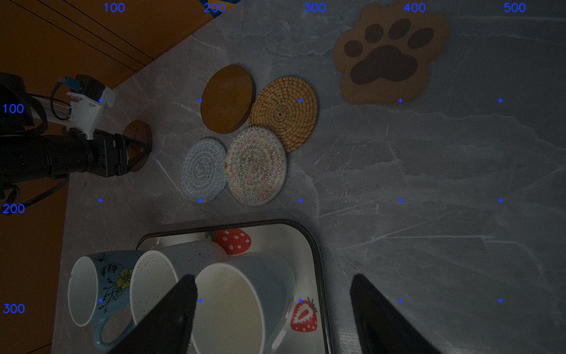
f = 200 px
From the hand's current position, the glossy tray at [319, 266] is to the right.
